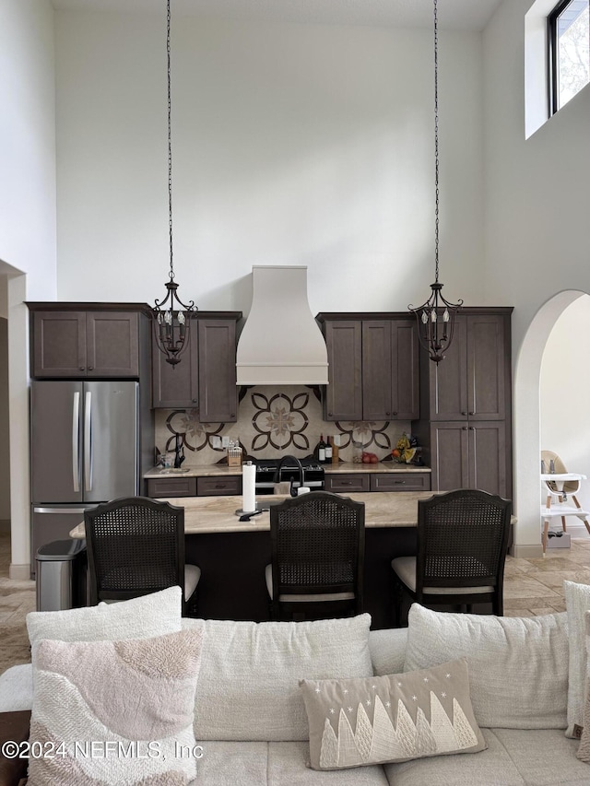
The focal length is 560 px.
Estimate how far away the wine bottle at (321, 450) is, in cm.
570.7
